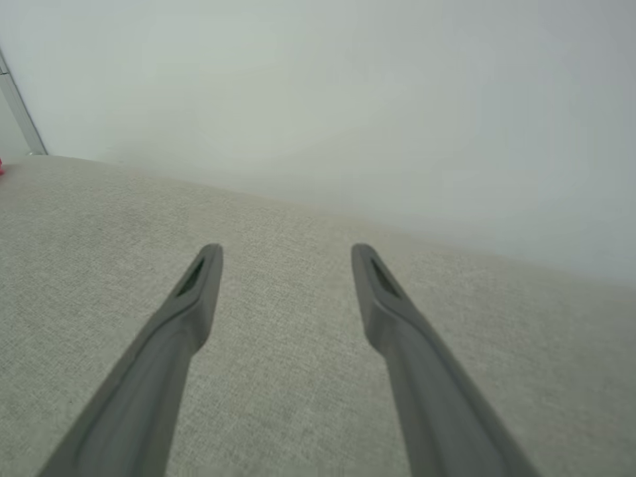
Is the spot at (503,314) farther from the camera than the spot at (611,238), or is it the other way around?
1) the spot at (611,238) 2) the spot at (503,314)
1
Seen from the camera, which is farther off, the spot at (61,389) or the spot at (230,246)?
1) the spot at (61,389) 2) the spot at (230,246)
2
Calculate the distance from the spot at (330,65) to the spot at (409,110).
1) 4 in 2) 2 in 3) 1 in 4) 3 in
1
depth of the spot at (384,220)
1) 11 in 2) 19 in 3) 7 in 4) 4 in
2
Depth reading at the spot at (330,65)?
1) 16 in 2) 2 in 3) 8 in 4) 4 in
1
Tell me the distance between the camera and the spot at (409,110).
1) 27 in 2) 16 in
2
